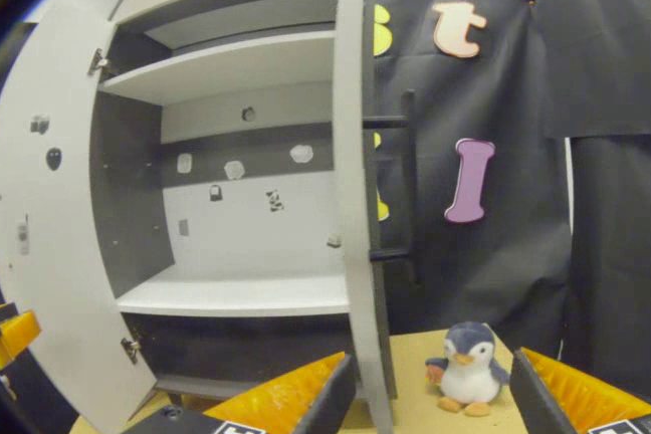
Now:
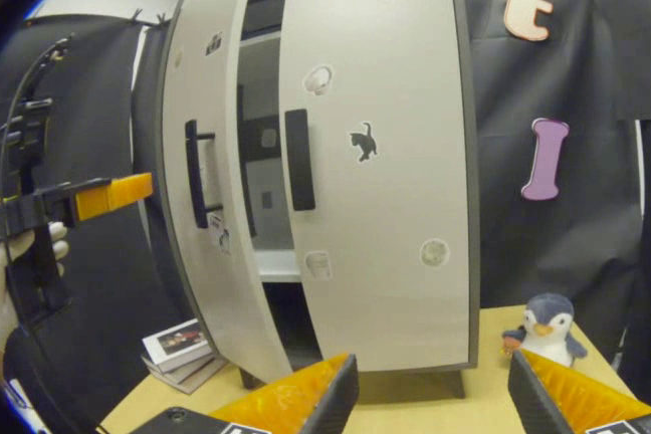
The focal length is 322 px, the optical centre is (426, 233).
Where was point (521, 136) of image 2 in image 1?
[445, 157]
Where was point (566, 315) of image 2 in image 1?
[486, 344]
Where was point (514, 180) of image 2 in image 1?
[438, 203]
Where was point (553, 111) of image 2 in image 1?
[479, 130]
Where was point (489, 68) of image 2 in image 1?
[416, 87]
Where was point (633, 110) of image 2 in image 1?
[562, 127]
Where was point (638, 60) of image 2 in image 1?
[571, 76]
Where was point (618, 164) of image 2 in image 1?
[546, 182]
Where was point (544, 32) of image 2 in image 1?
[474, 48]
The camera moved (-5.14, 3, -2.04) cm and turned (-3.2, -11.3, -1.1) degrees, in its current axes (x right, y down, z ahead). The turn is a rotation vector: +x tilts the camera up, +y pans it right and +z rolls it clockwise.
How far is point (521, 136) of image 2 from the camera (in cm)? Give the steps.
In image 1: (445, 157)
Lens distortion: too large to triangulate
Depth: about 94.3 cm
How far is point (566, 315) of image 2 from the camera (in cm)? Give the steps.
In image 1: (486, 344)
Lens distortion: too large to triangulate
Depth: about 56.9 cm
